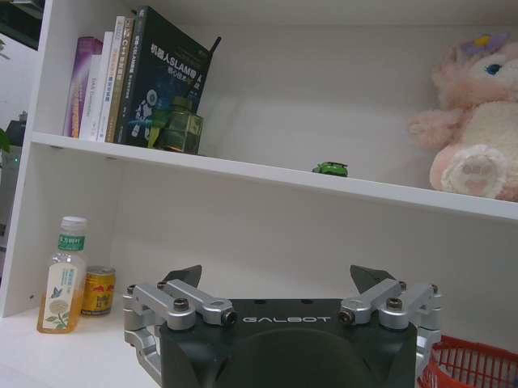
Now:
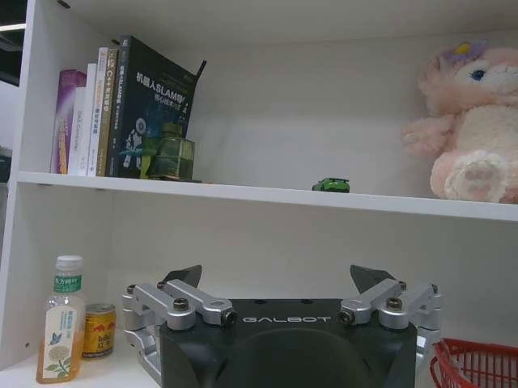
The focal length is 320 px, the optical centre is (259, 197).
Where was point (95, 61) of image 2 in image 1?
[112, 30]
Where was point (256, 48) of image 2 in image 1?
[273, 29]
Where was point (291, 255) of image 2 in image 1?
[289, 237]
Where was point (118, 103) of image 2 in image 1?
[131, 73]
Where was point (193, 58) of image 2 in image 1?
[209, 34]
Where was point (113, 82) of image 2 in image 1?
[128, 52]
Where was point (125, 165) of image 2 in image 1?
[134, 134]
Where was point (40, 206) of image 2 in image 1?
[50, 167]
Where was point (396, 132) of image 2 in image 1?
[405, 124]
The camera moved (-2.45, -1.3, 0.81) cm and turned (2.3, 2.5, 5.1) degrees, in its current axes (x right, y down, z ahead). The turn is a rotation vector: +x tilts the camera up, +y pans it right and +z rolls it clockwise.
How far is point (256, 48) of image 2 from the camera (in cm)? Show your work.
Match in image 1: (273, 29)
Lens distortion: small
Without the rotation = (273, 29) rotated by (-2.3, -2.5, -5.1) degrees = (245, 45)
Parallax in x = 245 - 256 = -11 px
Pixels from centre = 245 - 259 = -14 px
Depth = (focal length · move right - pixels from centre · move ahead) / parallax = (320 · (-2.45) - (-14) · 0.81) / (-11) = (-784 - (-11.34)) / (-11) = -772.66 / (-11) = 70.2 cm
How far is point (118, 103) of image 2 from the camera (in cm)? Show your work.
Match in image 1: (131, 73)
Lens distortion: small
Without the rotation = (131, 73) rotated by (-2.3, -2.5, -5.1) degrees = (106, 98)
Parallax in x = 106 - 118 = -12 px
Pixels from centre = 106 - 259 = -153 px
Depth = (focal length · move right - pixels from centre · move ahead) / parallax = (320 · (-2.45) - (-153) · 0.81) / (-12) = (-784 - (-123.93)) / (-12) = -660.07 / (-12) = 55.0 cm
